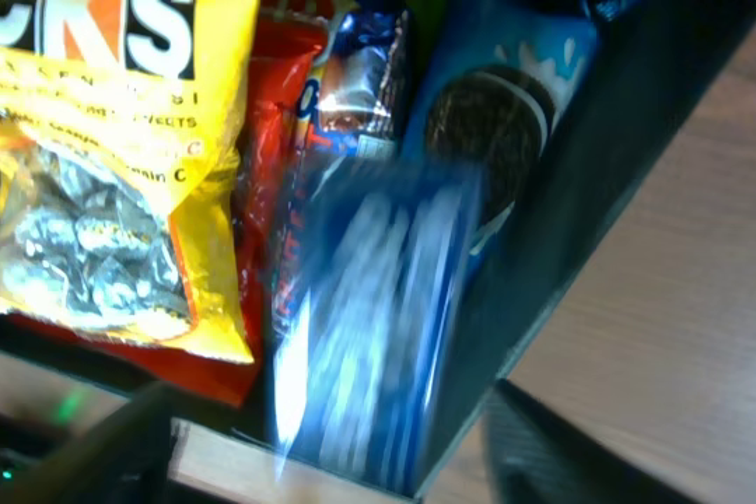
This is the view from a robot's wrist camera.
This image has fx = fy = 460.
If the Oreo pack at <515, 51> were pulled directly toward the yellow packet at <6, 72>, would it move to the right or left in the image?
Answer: left
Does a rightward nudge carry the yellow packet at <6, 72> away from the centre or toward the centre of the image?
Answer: toward the centre
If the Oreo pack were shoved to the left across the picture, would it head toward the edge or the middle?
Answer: the middle
